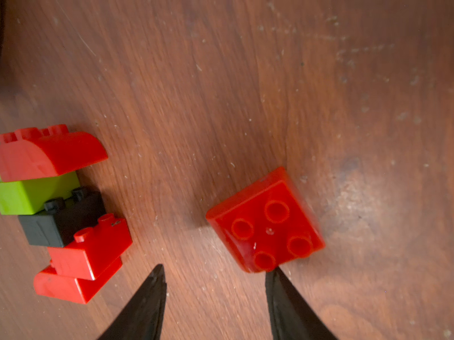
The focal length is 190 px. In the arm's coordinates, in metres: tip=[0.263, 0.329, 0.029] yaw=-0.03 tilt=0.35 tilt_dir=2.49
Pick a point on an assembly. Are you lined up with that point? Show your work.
Assembly: pixel (58, 212)
Where the gripper would land: (229, 248)
Offset right in the picture ≈ -0.093 m
Offset up in the picture ≈ 0.021 m
Picture right, in the arm's axes = (cos(yaw), sin(yaw)) = (cos(-0.03), sin(-0.03)) = (1.000, -0.030)
Picture up, in the arm's axes = (-sin(yaw), cos(yaw)) = (0.030, 1.000)
Move = offset right × picture right + offset up × picture up = -0.093 × (1.000, -0.030) + 0.021 × (0.030, 1.000) = (-0.092, 0.024) m
Goal = tip + move = (0.263, 0.329) + (-0.092, 0.024) = (0.171, 0.353) m
Distance to move = √((-0.092)² + 0.024²) = 0.095 m
Lined up (within 0.02 m)? 0.095 ≥ 0.02, so no
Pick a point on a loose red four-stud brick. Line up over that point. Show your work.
Loose red four-stud brick: pixel (264, 233)
Where the gripper would land: (229, 248)
Offset right in the picture ≈ 0.020 m
Offset up in the picture ≈ 0.028 m
Picture right, in the arm's axes = (cos(yaw), sin(yaw)) = (cos(-0.03), sin(-0.03)) = (1.000, -0.030)
Picture up, in the arm's axes = (-sin(yaw), cos(yaw)) = (0.030, 1.000)
Move = offset right × picture right + offset up × picture up = 0.020 × (1.000, -0.030) + 0.028 × (0.030, 1.000) = (0.021, 0.027) m
Goal = tip + move = (0.263, 0.329) + (0.021, 0.027) = (0.284, 0.356) m
Distance to move = √(0.021² + 0.027²) = 0.034 m
Lined up before moving (within 0.02 m)? 0.034 ≥ 0.02, so no
